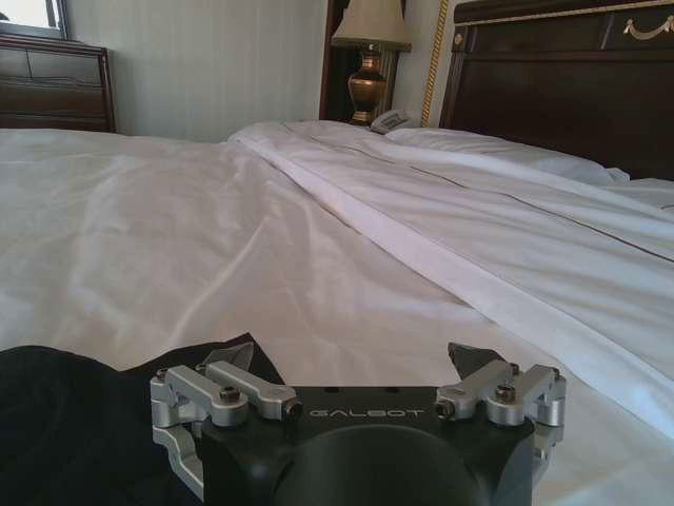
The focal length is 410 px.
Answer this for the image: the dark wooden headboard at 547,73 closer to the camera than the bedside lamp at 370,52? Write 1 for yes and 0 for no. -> 1
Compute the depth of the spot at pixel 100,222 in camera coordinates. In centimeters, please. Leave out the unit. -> 58.1
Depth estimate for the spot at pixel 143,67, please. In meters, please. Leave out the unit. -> 2.827
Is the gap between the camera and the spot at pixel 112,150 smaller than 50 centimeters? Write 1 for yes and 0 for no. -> 0
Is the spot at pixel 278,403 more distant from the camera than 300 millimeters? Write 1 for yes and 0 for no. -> 0
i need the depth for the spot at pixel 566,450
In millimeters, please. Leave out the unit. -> 291
